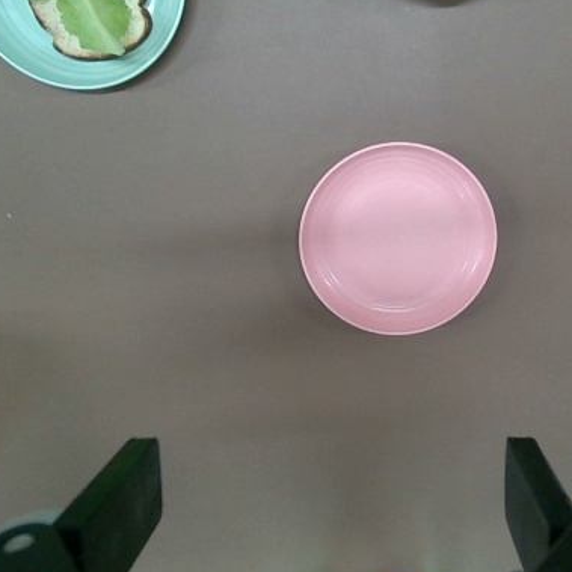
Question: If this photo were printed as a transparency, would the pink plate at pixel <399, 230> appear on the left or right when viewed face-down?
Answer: Left

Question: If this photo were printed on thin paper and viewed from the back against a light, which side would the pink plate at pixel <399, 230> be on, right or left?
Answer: Left

